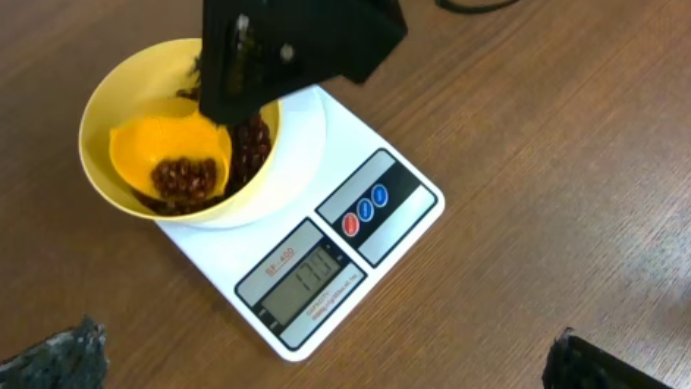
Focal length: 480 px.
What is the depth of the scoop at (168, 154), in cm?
26.6
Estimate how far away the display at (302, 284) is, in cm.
30.4
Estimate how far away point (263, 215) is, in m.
0.309
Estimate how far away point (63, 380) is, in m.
0.081
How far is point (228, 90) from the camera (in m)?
0.219
